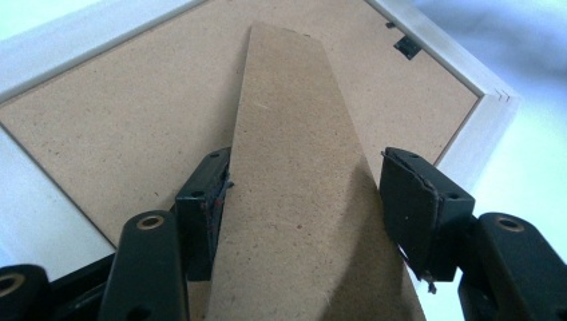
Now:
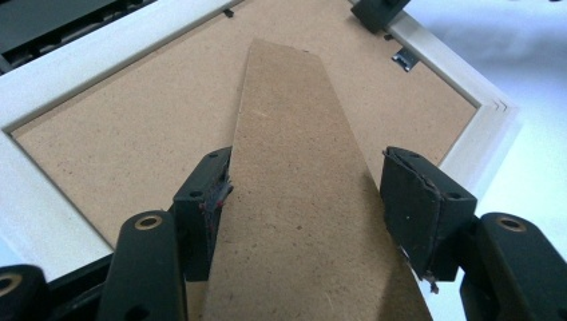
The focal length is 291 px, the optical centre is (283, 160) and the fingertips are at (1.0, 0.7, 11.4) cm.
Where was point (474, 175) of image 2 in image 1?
[479, 163]
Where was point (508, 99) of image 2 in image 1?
[511, 89]
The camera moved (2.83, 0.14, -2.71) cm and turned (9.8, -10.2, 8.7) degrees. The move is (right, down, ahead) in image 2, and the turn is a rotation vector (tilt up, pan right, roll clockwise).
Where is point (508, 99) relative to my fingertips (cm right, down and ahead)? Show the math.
In image 1: (511, 89)
Lens distortion: small
Without the rotation = (511, 89) rotated by (-9.8, 10.2, -8.7) degrees = (584, 91)
Disparity in x = 584 − 508 = 76 px
Pixels from centre = 584 − 283 = 301 px
Depth = (focal length × move right − pixels from centre × move ahead) ÷ disparity = (291 × 2.83 − 301 × (-2.71)) ÷ 76 = (823.53 − (-815.71)) ÷ 76 = 1639.24 ÷ 76 = 21.6 cm
Right of the camera ≈ 16.9 cm
Down from the camera ≈ -4.6 cm
Offset = (right, down, depth) − fingertips = (16.9, -4.6, 21.6) − (1.0, 0.7, 11.4) = (15.9, -5.3, 10.2) cm
Between the fingers? no
